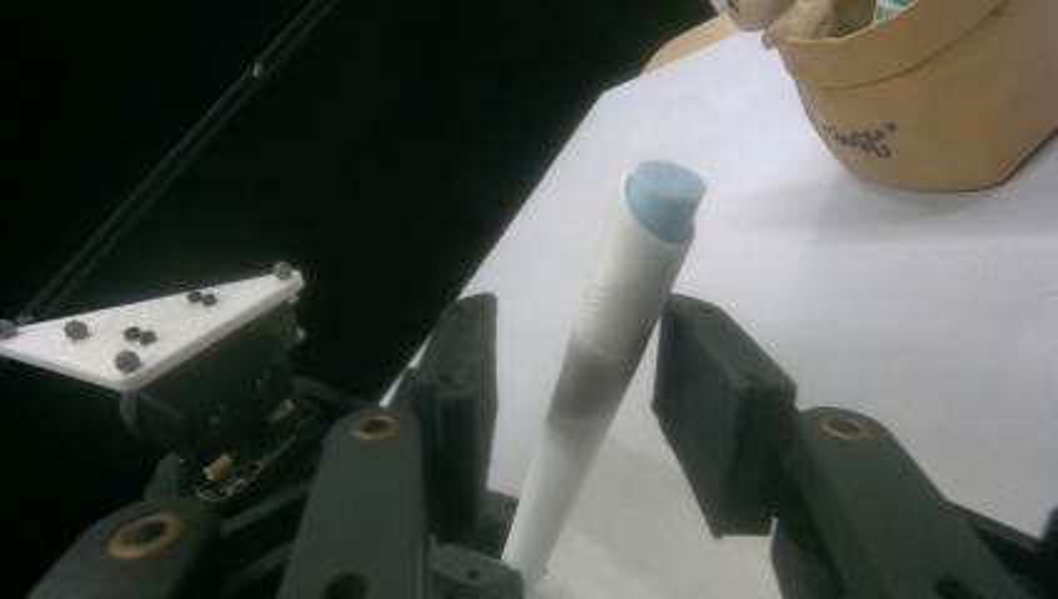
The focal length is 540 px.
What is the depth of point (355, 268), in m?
1.195
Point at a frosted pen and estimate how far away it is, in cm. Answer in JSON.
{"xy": [647, 240], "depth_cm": 7.9}
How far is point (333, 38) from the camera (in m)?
1.164
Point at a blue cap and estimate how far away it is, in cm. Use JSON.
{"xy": [662, 185], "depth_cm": 7.6}
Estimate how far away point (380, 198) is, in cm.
120.9
